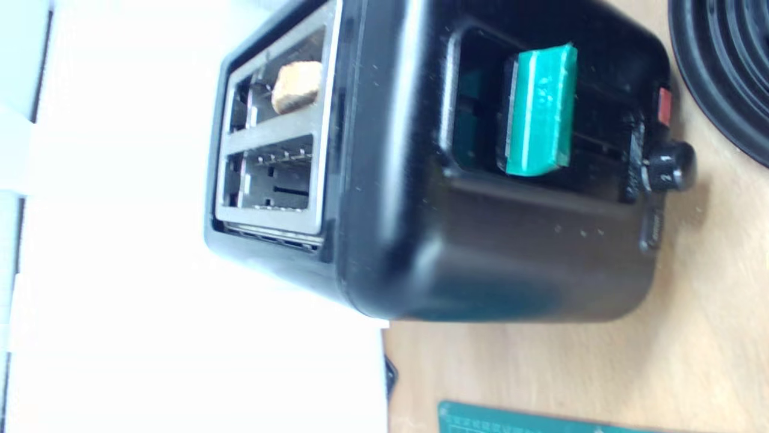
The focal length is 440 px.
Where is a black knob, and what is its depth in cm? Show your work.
Pixel: (669, 166)
Endpoints: (669, 142), (669, 190)
Size in the image = 190 − 142 = 48 px
True size ≈ 3.0 cm
Depth = focal length × true size / size in the image = 440 × 3.0 / 48 = 27.5 cm
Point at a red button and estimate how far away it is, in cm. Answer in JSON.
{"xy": [664, 106], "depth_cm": 29.3}
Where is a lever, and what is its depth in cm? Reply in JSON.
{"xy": [537, 110], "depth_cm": 19.2}
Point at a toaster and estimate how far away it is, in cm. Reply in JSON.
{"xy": [480, 241], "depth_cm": 20.1}
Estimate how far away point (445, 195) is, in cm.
18.9
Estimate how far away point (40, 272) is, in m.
0.352
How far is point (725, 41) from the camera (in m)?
0.288
